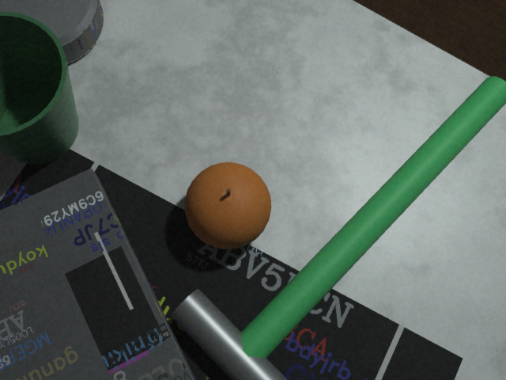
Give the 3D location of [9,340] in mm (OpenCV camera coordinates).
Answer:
(-162, 100, 393)

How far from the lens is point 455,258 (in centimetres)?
45.0

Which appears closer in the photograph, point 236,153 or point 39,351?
point 39,351

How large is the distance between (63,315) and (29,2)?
0.789 ft

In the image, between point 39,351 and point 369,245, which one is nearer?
point 39,351

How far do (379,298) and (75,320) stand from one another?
0.22 m

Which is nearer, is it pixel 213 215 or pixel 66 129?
pixel 213 215

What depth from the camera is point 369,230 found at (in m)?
0.43

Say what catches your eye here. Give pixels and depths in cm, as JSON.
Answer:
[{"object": "cup", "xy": [33, 92], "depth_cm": 46.7}]

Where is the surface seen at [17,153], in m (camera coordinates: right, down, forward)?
(-0.165, -0.026, 0.414)

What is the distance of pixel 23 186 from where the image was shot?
0.45 meters

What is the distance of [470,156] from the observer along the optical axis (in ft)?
1.56

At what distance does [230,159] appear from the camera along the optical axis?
0.46 metres

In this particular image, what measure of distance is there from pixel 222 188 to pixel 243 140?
8.2 centimetres

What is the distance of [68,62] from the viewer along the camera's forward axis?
475 mm

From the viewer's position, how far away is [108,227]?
1.370 ft

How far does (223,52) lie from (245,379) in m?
0.26

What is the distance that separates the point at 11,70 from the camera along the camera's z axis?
1.437 feet
